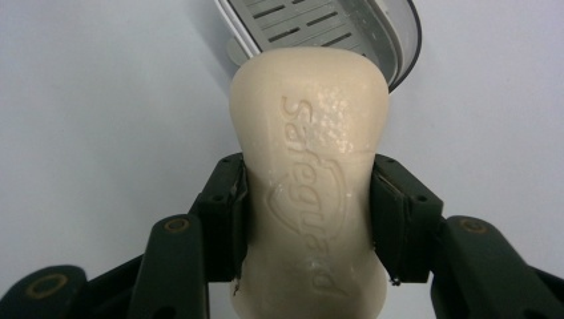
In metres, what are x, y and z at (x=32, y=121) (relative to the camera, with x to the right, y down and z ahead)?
(-0.165, -0.025, 0.190)

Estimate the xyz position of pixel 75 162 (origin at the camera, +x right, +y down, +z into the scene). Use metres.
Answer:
(-0.137, 0.002, 0.190)

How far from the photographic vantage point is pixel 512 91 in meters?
0.22

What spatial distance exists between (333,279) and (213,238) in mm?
32

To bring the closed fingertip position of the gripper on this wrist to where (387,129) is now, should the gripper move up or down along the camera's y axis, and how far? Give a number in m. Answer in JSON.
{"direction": "up", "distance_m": 0.028}

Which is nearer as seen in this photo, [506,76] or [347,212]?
[347,212]

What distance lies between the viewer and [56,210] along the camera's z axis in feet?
0.61

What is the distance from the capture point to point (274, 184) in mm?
74

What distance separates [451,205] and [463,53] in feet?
0.38

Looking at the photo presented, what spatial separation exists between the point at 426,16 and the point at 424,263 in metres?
0.21

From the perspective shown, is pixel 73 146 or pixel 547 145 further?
pixel 547 145

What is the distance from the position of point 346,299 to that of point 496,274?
3.6cm

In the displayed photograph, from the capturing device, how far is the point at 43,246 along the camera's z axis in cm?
18.5

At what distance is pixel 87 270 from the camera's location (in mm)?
187

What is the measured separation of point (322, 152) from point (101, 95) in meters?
0.18

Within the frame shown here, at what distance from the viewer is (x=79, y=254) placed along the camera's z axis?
187 mm

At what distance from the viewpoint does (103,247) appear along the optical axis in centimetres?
18.8

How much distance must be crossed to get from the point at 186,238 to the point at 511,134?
24.9 cm

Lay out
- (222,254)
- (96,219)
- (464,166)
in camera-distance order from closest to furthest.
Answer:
(222,254), (96,219), (464,166)

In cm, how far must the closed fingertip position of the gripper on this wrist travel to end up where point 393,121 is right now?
12.4

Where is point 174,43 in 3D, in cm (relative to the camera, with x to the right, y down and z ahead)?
(-7.4, -8.1, 20.0)

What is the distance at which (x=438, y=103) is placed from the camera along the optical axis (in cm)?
21.2

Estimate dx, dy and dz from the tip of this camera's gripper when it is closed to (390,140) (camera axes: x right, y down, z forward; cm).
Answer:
(6.9, -2.0, 9.5)

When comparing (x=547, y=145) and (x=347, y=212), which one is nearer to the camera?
(x=347, y=212)

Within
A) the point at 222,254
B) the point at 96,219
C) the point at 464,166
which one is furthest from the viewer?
the point at 464,166

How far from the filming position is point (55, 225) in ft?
0.61

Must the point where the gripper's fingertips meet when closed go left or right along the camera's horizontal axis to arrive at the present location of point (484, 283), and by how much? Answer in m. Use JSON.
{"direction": "right", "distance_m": 0.025}
